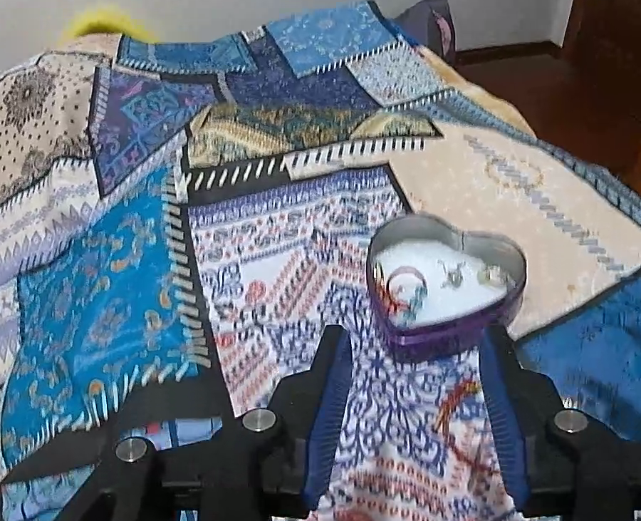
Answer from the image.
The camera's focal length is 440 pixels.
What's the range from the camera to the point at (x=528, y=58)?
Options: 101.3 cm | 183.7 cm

183.7 cm

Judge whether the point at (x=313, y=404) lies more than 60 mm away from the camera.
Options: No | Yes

Yes

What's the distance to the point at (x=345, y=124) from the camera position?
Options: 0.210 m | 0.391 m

0.391 m

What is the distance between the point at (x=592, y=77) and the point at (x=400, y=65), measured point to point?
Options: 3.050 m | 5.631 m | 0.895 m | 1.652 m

1.652 m

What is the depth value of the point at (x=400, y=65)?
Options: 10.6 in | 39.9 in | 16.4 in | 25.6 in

25.6 in

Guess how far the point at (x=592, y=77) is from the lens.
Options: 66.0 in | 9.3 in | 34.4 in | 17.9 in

66.0 in

